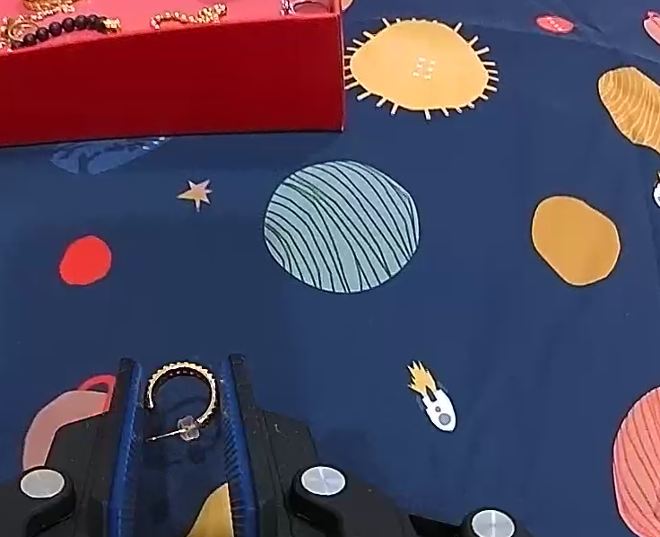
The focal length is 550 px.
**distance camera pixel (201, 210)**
186 millimeters

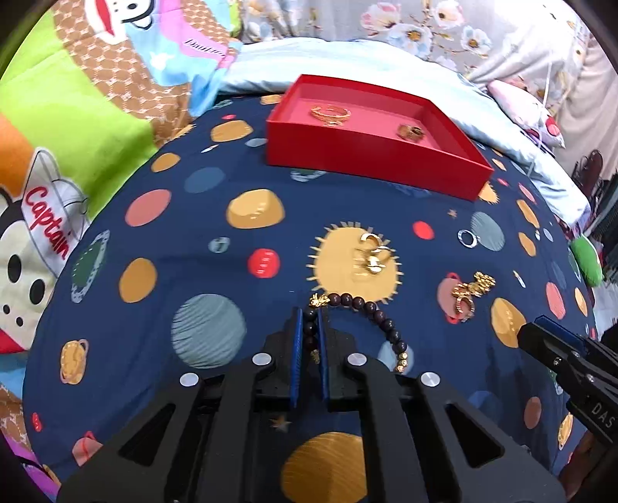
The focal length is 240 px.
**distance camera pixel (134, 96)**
215 millimeters

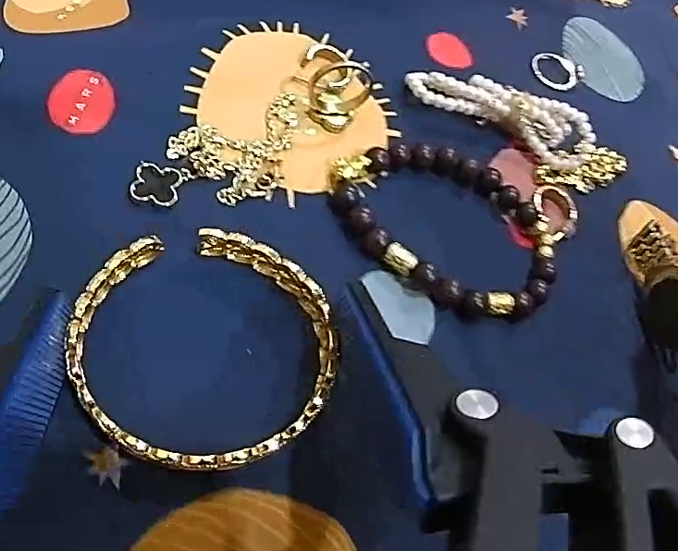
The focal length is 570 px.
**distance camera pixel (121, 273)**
129 millimeters

